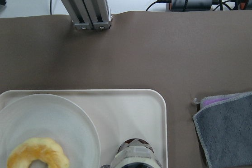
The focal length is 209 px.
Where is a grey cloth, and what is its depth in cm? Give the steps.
Position in the image: (234, 127)
Edges: (229, 94), (237, 166)
Apparent span = √((237 − 229)² + (166 − 94)²) = 72 px
Actual span ≈ 12.5 cm
Distance from the camera = focal length × actual span ÷ apparent span = 209 × 12.5 ÷ 72 = 36.3 cm
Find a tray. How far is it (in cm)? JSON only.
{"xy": [135, 105], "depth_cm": 38.2}
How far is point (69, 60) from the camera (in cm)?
39.3
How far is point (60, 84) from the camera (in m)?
0.387
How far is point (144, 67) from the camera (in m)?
0.392
